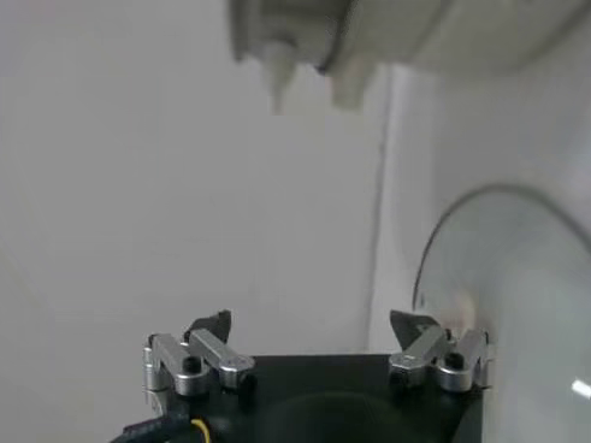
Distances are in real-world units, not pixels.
Euclidean point <496, 69>–point <10, 212> = 65.4cm
depth at point <388, 336> = 55.9cm
measured depth of point <113, 166> = 58.9cm
depth reading for point <391, 244> = 56.5cm
nearer the camera, point <527, 330> or point <10, 212> = point <527, 330>
point <189, 155> distance from lens = 59.8cm
point <496, 69> camera depth = 30.2cm
